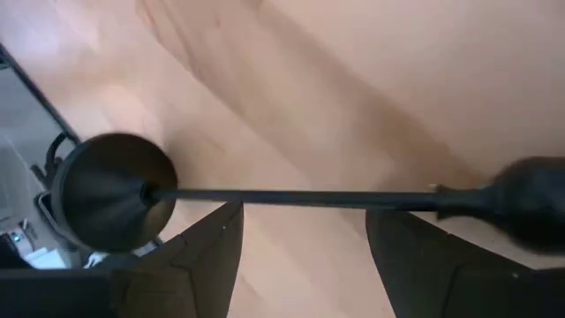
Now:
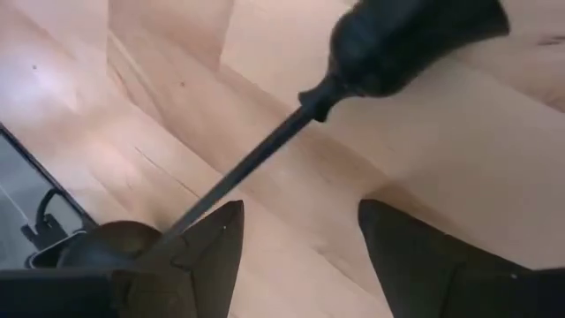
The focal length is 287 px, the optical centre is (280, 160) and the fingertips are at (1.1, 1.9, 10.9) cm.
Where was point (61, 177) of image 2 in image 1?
[73, 122]
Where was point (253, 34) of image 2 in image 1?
out of view
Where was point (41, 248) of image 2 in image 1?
[49, 188]
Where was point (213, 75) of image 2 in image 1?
[254, 13]
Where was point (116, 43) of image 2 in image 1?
out of view
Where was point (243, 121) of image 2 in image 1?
[278, 69]
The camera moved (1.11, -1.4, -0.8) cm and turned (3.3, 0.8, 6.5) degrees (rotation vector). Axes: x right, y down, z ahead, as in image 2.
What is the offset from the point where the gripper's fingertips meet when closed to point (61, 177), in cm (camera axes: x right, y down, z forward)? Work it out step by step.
In image 1: (73, 122)
Lens distortion: small, but the parallax is too slight for a reliable depth
Estimated depth ~ 26.0 cm
Right of the camera ~ -20.1 cm
Down from the camera ~ 1.6 cm
From the fingertips = (right, down, depth) - fingertips = (-20.1, 1.6, 26.0) - (1.1, 1.9, 10.9) = (-21.2, -0.3, 15.1) cm
Between the fingers? no
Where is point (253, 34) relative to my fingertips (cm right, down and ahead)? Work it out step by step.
In image 1: out of view, so can't triangulate
Estimated depth ~ 11.1 cm
Right of the camera = (x - centre x) * depth / focal length = (253 - 280) * 11.1 / 287 = -1.0 cm
Down from the camera = (y - centre y) * depth / focal length = (34 - 160) * 11.1 / 287 = -4.9 cm
From the fingertips = (right, down, depth) - fingertips = (-1.0, -4.9, 11.1) - (1.1, 1.9, 10.9) = (-2.1, -6.8, 0.2) cm
Between the fingers? no
